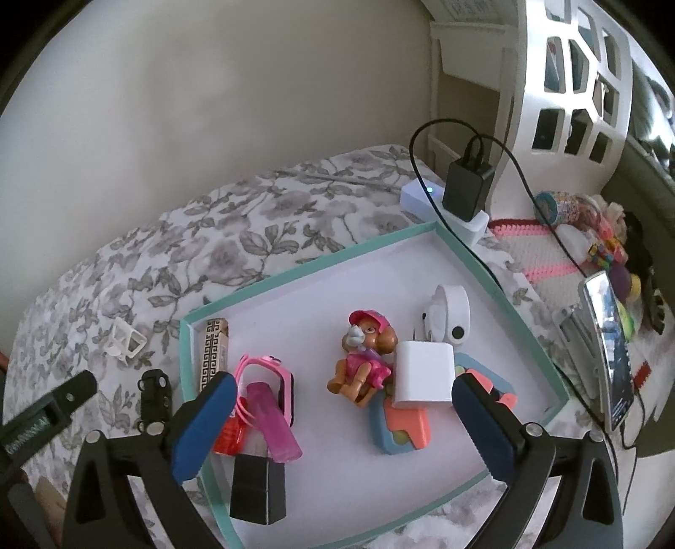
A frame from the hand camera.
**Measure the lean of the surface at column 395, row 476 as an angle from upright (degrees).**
89°.

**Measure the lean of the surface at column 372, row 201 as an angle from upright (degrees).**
90°.

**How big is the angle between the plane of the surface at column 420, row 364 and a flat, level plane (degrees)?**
5°.

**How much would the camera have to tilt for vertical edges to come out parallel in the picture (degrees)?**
51°.

